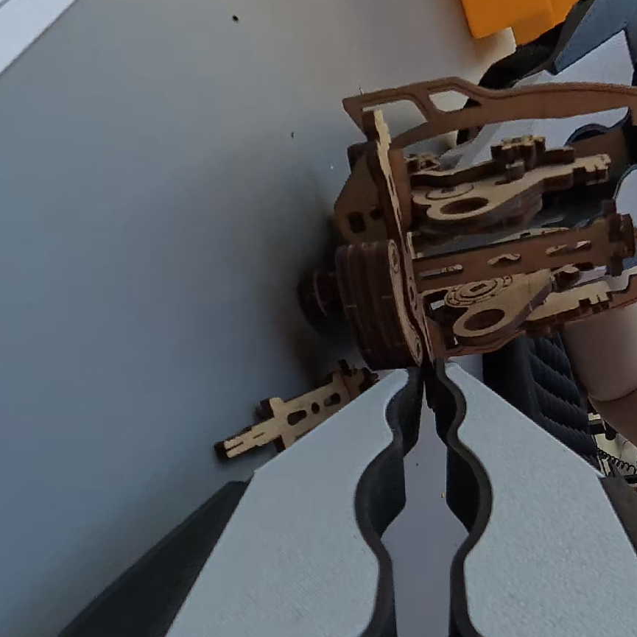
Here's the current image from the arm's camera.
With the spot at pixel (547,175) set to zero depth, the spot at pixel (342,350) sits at 2.9 cm.
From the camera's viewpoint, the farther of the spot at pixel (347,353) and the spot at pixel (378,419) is the spot at pixel (347,353).
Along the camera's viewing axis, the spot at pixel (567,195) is 14.1 cm out.
